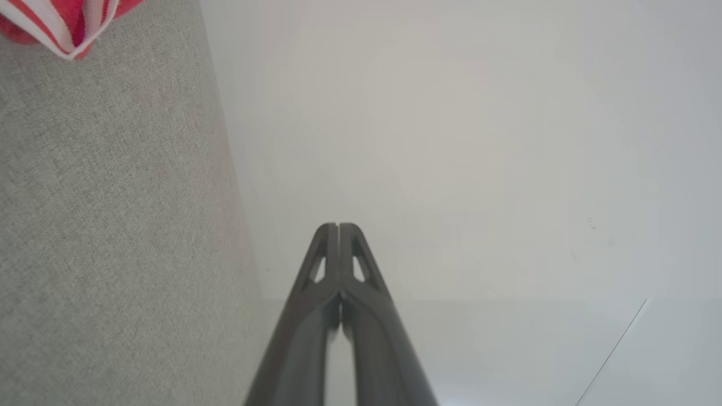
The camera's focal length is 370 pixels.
Input: So how far away from us is pixel <111, 384> in this picture?
Output: Approx. 7.6 inches
Input: I'm wondering how far pixel <124, 243> is from pixel <93, 62>.
Output: Approx. 3.8 inches
Input: Determine whether pixel <181, 114> or pixel <137, 253> is closer to the camera.
Output: Pixel <137, 253>
Input: I need to know: is pixel <124, 243> nearer the camera than pixel <164, 328> is?
Output: Yes
